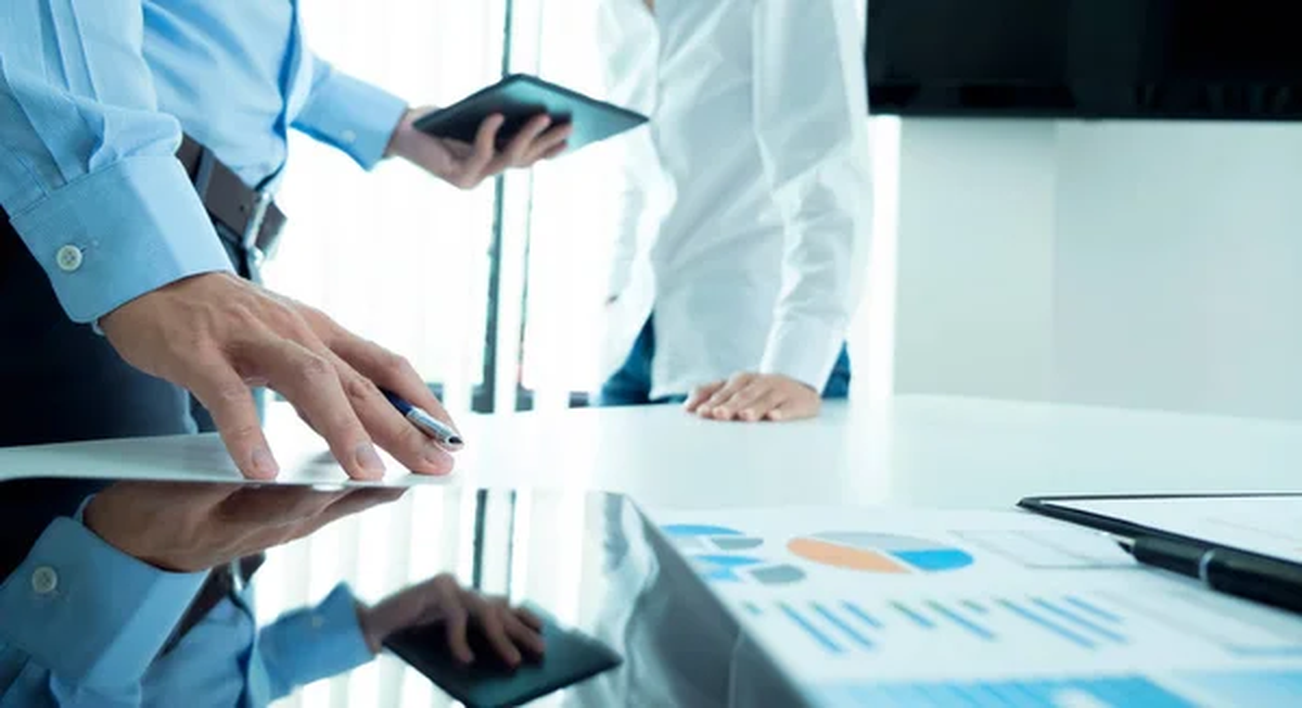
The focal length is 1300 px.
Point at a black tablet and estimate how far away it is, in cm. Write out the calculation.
Position in the image: (526, 107)
Edges: (422, 116), (645, 116)
Span in the image = 645 - 422 = 223 px
Actual span ~ 23.5 cm
Depth = focal length * actual span / span in the image = 1300 * 23.5 / 223 = 137.0 cm
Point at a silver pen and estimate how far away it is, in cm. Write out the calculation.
Position in the image: (426, 422)
Edges: (383, 392), (463, 446)
Span in the image = sqrt((463 - 383)**2 + (446 - 392)**2) = 97 px
Actual span ~ 6.4 cm
Depth = focal length * actual span / span in the image = 1300 * 6.4 / 97 = 85.8 cm
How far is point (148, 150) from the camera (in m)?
0.877
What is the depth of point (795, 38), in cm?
146.2
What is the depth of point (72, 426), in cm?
103.5
